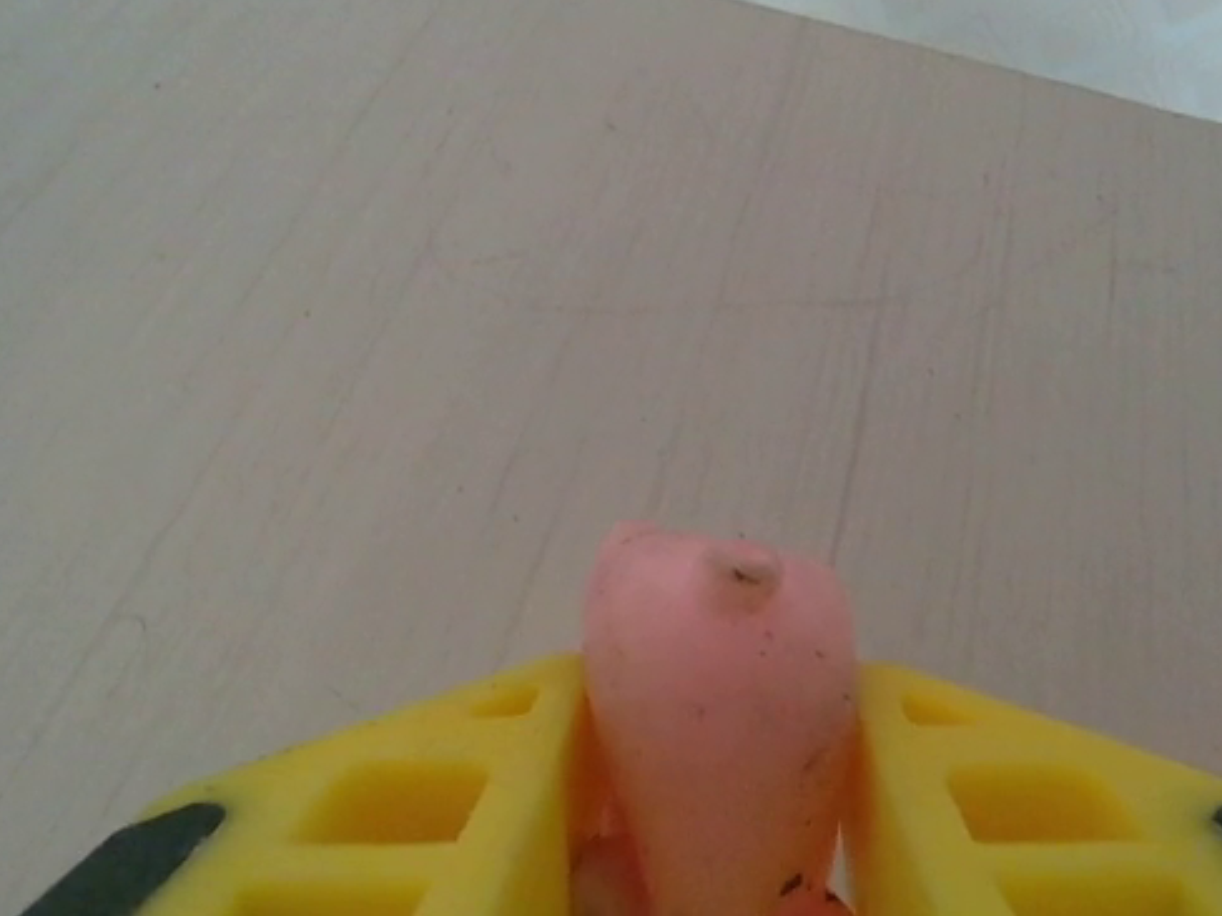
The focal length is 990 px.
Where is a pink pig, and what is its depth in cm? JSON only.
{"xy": [718, 646], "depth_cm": 7.9}
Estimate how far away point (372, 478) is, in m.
0.125
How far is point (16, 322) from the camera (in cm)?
13.3
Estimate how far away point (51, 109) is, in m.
0.154
